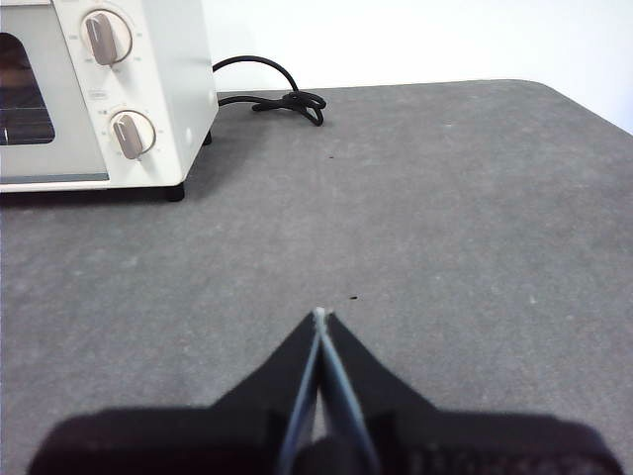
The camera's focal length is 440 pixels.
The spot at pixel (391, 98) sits 707 millimeters from the camera.
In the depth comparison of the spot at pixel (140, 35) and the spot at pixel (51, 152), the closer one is the spot at pixel (140, 35).
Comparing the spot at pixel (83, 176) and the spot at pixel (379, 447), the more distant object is the spot at pixel (83, 176).
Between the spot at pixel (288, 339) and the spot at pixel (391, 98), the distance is 657 millimeters.
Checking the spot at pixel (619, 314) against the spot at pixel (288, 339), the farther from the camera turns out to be the spot at pixel (619, 314).
